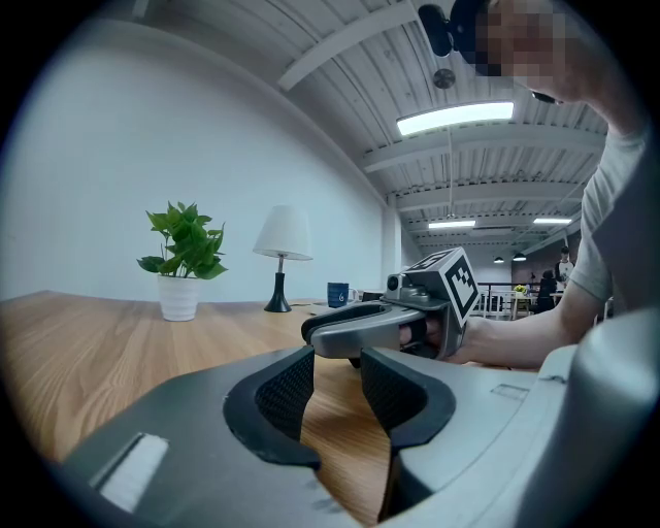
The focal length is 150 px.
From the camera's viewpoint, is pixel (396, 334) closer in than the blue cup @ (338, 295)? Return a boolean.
true
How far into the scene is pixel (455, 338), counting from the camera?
12.1 centimeters
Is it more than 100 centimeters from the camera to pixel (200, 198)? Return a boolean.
false
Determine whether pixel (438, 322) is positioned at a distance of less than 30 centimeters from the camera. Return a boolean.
true
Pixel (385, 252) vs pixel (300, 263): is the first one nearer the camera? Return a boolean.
false
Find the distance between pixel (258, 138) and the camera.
83.6 centimeters
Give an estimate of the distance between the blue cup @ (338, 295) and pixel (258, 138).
114.4 centimeters
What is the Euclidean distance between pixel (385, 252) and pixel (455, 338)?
263.3 centimeters
